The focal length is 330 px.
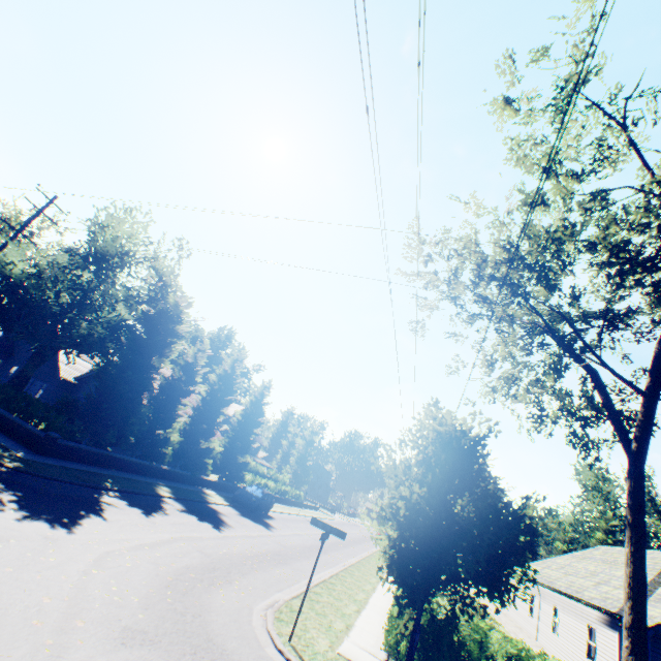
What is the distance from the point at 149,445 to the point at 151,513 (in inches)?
362

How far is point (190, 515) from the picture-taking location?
15.5 meters

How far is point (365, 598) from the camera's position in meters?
13.9

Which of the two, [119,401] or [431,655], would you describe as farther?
[119,401]

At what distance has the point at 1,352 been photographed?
31.5 meters

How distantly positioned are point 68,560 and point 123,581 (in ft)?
4.07

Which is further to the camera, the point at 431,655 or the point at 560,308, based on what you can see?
the point at 560,308

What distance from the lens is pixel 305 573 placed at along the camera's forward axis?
14211 millimetres

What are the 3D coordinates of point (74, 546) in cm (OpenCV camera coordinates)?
(-601, 508, 777)

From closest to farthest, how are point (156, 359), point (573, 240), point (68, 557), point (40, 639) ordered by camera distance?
point (40, 639) < point (68, 557) < point (573, 240) < point (156, 359)

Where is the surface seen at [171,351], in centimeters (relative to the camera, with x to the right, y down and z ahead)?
(-962, 128, 2005)

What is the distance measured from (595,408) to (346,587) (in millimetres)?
13178

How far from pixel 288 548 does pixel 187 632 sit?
12.6 m

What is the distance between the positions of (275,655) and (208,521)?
10.5m

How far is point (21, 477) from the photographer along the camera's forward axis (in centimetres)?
1074

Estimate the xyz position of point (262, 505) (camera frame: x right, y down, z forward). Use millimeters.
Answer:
(-5194, 13441, 25375)

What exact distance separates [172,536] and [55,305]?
15.5 m

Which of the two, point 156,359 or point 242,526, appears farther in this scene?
point 156,359

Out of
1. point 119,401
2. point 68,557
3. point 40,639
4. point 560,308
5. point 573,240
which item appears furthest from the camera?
point 119,401

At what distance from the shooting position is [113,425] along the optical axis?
1733cm

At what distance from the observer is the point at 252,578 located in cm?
1084

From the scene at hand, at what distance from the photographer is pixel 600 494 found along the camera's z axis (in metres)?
56.7

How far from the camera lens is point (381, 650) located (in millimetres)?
9320
